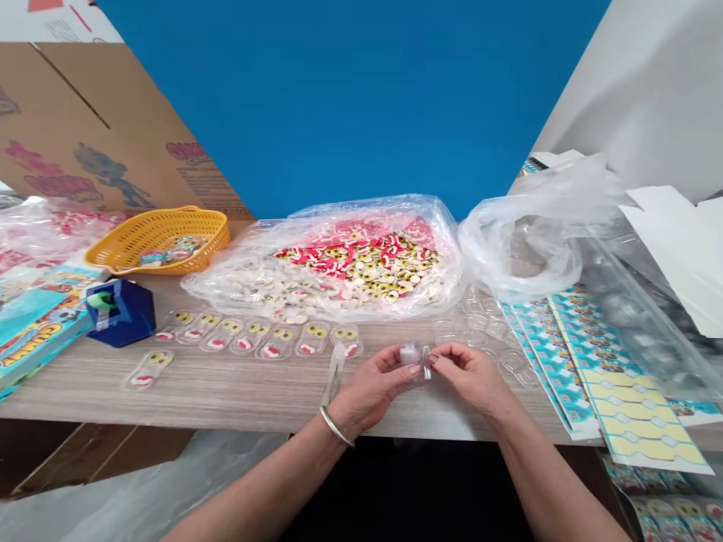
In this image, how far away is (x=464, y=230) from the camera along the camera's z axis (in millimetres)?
418

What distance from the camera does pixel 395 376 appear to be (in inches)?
11.65

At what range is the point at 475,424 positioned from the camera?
0.320m

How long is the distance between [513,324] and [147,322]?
70.1 cm

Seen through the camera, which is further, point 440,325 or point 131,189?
point 131,189

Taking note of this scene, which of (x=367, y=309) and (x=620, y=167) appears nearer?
(x=367, y=309)

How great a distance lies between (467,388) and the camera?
25.8cm

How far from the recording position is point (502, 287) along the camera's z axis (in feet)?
1.428

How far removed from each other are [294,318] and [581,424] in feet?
1.675

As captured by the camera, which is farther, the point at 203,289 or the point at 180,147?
the point at 180,147

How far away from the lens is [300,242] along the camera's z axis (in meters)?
0.582

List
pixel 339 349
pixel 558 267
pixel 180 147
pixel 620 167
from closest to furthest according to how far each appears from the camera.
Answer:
pixel 339 349, pixel 558 267, pixel 180 147, pixel 620 167

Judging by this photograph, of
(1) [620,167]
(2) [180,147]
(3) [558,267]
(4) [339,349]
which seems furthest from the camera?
(1) [620,167]

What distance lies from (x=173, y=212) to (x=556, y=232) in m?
0.895

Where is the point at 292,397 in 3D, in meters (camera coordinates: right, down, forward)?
(-0.104, 0.262, 0.384)

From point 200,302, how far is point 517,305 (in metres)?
0.649

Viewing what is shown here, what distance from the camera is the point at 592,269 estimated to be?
430mm

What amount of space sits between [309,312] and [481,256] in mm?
367

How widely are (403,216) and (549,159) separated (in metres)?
0.847

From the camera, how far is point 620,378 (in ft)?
1.087

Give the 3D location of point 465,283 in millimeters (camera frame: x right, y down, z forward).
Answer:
(221, 34, 473)

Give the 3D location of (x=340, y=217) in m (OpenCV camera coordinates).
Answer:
(-0.041, -0.152, 0.509)

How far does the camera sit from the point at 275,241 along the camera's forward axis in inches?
22.95
